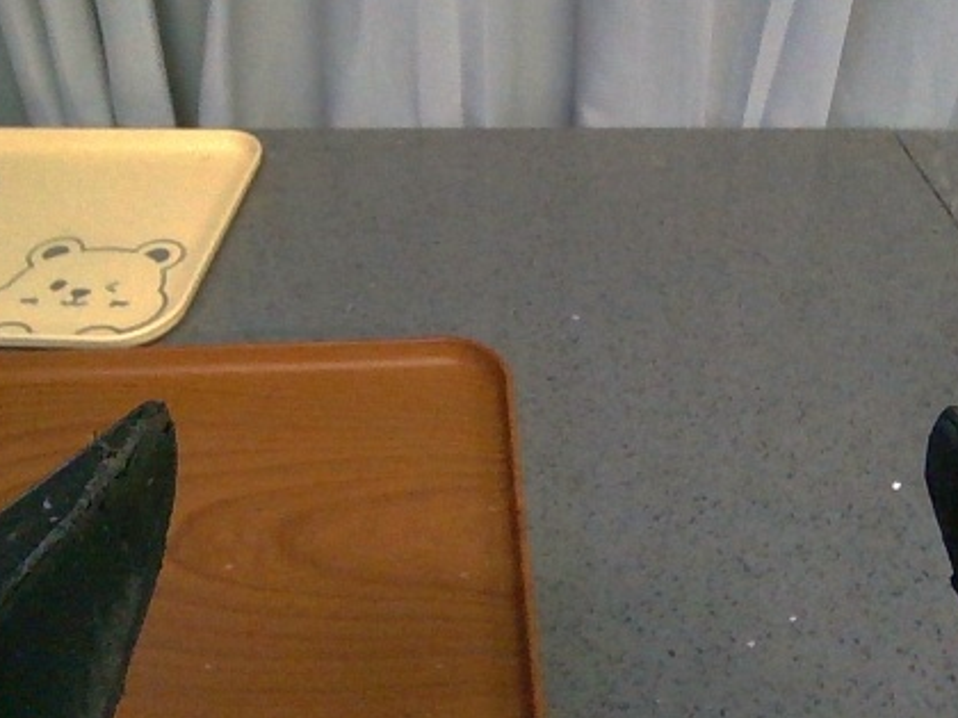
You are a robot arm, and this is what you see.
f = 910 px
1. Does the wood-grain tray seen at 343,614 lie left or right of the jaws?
Left.
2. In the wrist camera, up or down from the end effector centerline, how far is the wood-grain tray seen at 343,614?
Down: 9.2 inches.
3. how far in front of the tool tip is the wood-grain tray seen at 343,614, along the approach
5.9 inches.
